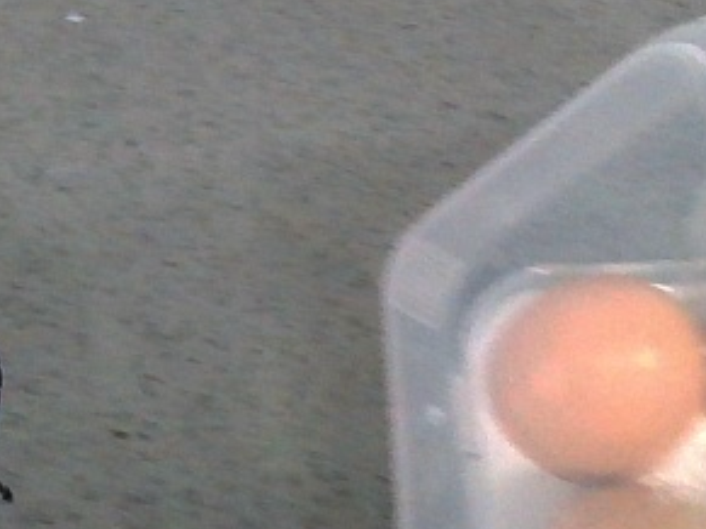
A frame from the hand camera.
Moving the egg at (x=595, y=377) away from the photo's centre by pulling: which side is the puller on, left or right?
right
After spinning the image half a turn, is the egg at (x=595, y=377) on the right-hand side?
no
